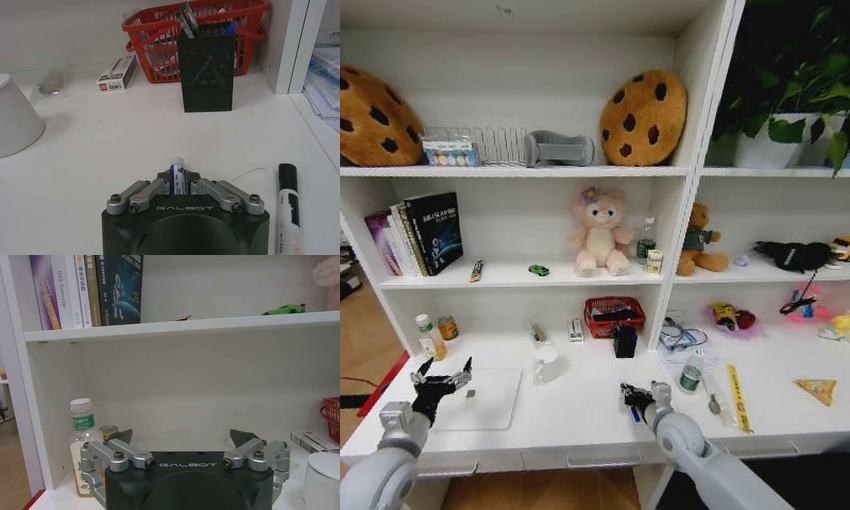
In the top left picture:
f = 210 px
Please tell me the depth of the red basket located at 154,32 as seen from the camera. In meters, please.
0.351 meters.
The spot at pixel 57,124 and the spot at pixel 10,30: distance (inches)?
16.0 inches.
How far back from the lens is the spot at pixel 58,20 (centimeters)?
52.4 centimeters.
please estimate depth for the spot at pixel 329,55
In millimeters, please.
302 millimeters.
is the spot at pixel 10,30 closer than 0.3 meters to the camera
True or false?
False.
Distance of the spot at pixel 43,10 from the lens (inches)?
20.3 inches.
